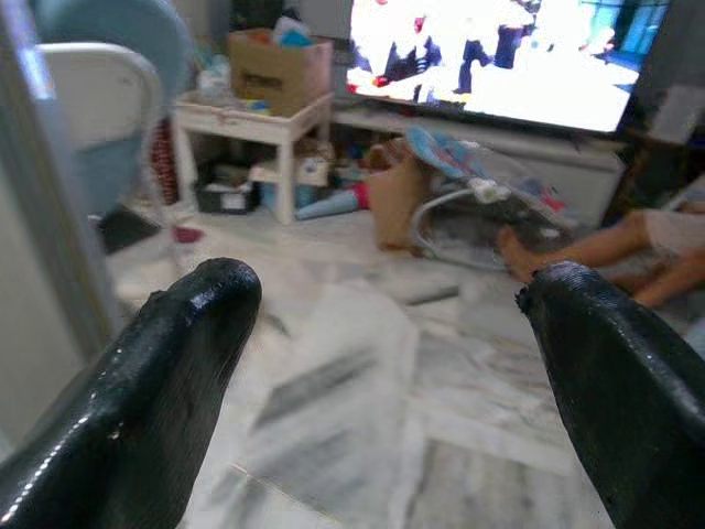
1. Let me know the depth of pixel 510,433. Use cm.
About 99.8 cm
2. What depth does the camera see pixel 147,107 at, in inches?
About 30.5 in
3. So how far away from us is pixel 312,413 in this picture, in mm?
About 1005 mm
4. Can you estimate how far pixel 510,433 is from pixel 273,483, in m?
About 0.524 m
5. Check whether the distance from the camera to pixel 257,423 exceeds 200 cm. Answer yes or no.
No
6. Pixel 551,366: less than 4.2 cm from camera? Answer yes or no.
No
